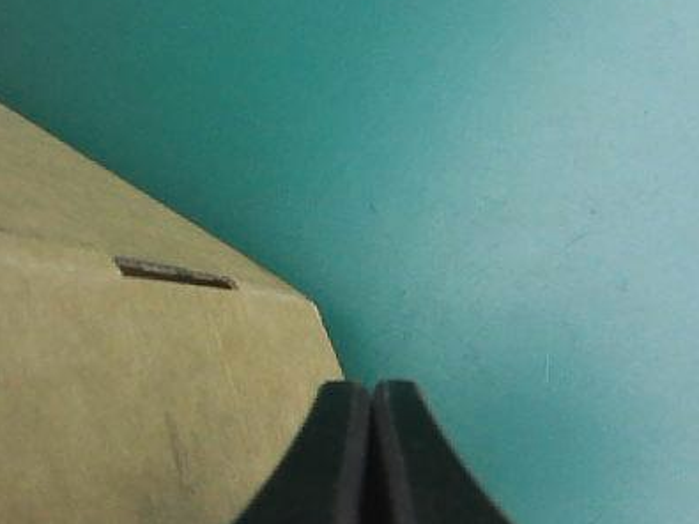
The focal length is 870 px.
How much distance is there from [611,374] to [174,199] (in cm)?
17.4

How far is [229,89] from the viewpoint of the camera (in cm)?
34.0

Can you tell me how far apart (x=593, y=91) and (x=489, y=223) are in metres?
0.061

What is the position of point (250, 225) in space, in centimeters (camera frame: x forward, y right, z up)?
(33.2, -3.8, 1.4)

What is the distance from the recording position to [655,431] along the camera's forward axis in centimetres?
29.6

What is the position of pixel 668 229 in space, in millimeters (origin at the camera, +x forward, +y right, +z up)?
(303, 110, 11)

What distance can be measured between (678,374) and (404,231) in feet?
0.347

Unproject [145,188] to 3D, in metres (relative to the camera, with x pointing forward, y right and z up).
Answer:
(0.343, -0.080, 0.029)

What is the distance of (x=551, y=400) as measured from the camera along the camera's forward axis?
0.304 meters

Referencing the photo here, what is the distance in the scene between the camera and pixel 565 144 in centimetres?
31.3

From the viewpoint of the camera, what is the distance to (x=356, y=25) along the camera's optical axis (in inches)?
13.13

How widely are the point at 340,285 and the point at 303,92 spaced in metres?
0.076

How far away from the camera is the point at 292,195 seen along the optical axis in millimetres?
330

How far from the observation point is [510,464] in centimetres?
30.4

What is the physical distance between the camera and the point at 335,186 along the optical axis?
328 millimetres

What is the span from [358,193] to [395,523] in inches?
9.64

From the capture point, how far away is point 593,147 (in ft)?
1.021

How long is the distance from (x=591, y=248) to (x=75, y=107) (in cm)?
20.9
